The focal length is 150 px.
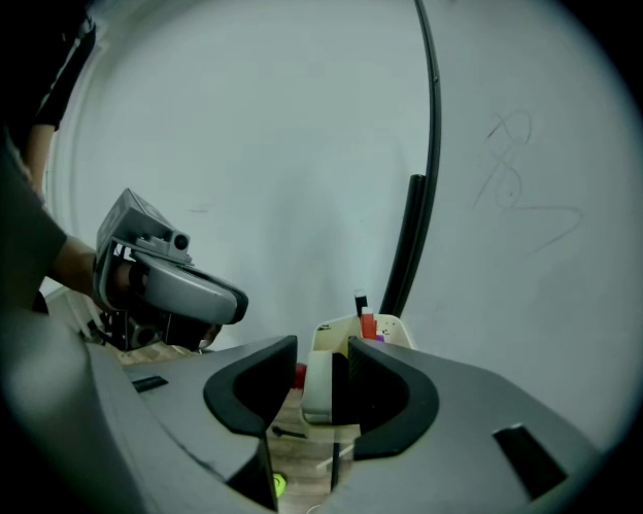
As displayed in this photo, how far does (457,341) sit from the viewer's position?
0.258 feet

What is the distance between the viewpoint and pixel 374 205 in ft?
1.846

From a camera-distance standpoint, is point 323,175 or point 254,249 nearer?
point 323,175

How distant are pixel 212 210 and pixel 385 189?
28.88 inches

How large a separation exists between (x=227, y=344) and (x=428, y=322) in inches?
46.50

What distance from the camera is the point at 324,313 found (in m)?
0.734

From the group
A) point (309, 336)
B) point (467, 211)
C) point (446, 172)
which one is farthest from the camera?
point (309, 336)

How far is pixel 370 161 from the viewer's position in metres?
0.511

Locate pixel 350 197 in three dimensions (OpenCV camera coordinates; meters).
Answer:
(0.110, -0.226, 0.560)

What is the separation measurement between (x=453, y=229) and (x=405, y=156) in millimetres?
576

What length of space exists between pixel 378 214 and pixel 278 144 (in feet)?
1.544

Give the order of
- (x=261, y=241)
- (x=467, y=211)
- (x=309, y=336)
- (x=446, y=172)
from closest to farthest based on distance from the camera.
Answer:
(x=467, y=211) < (x=446, y=172) < (x=261, y=241) < (x=309, y=336)

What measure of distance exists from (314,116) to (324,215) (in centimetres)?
38.6

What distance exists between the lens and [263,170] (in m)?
0.543

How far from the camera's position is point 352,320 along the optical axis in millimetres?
163

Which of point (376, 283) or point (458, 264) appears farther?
point (376, 283)

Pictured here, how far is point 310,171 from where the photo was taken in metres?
0.538

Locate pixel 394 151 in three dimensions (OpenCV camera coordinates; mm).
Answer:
(272, -399, 491)

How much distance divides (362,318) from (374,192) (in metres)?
0.523

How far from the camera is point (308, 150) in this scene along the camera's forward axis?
0.513 m

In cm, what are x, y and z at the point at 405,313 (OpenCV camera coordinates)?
(10.1, 6.9, 16.8)

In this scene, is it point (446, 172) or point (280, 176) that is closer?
point (446, 172)

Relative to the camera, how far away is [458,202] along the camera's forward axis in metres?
0.097
